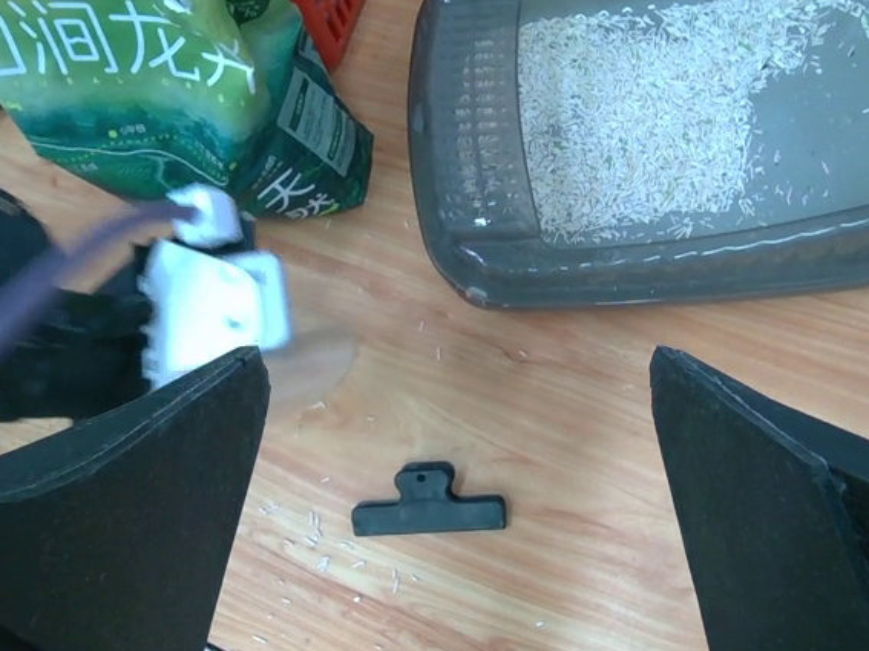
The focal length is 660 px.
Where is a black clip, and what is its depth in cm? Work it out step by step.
Location: (426, 512)
Edges: (426, 464), (429, 532)
Span in the image = sqrt((429 - 426)^2 + (532 - 464)^2) = 68 px
True span: about 4.4 cm
Depth = focal length * true span / span in the image = 660 * 4.4 / 68 = 42.7 cm
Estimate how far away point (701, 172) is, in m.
0.457
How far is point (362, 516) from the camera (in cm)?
43.2
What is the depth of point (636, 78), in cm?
48.0
